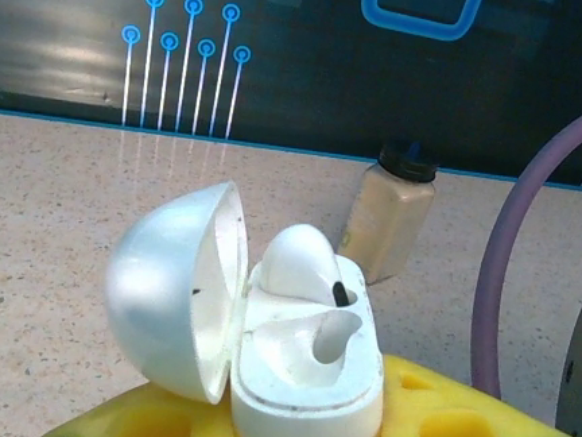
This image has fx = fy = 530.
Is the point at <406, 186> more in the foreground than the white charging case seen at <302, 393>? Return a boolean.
False

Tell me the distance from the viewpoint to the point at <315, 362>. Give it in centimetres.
7.1 cm

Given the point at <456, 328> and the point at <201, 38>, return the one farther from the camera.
The point at <201, 38>

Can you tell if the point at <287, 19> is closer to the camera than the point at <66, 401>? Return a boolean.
False

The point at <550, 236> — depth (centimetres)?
54.7 cm

